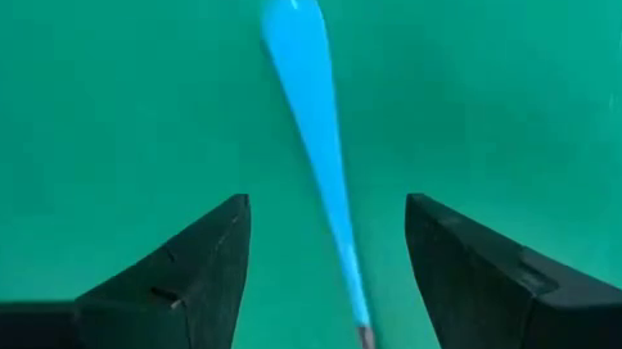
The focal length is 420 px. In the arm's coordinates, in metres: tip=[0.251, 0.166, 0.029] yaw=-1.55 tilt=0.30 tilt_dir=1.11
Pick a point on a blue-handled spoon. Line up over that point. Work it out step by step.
Blue-handled spoon: at (314, 135)
Spot straight below the gripper: (355, 177)
Error right in the picture ≈ -0.014 m
Error up in the picture ≈ 0.014 m
Picture right, in the arm's axes = (cos(yaw), sin(yaw)) = (cos(-1.55), sin(-1.55)) = (0.021, -1.000)
Picture up, in the arm's axes = (-sin(yaw), cos(yaw)) = (1.000, 0.021)
Move = error right × picture right + error up × picture up = -0.014 × (0.021, -1.000) + 0.014 × (1.000, 0.021) = (0.014, 0.014) m
New position = tip + move = (0.251, 0.166) + (0.014, 0.014) = (0.265, 0.180) m
Distance to move = √(0.014² + 0.014²) = 0.01980 m
Lined up to begin with (within 0.02 m)? 0.01980 < 0.02, so yes
